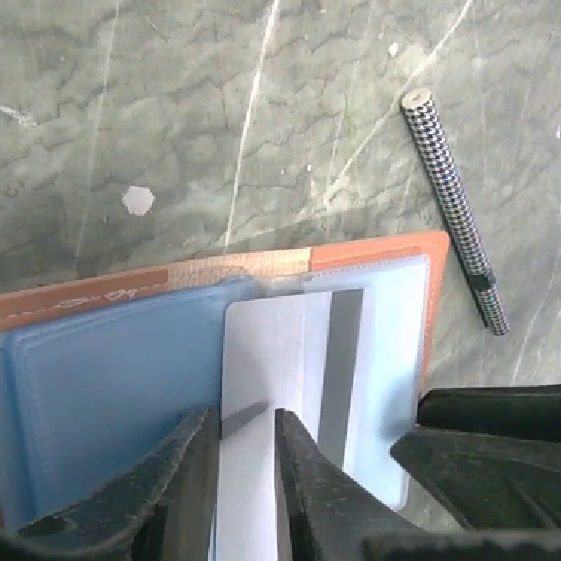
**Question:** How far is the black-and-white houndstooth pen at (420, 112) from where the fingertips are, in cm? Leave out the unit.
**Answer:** 10.8

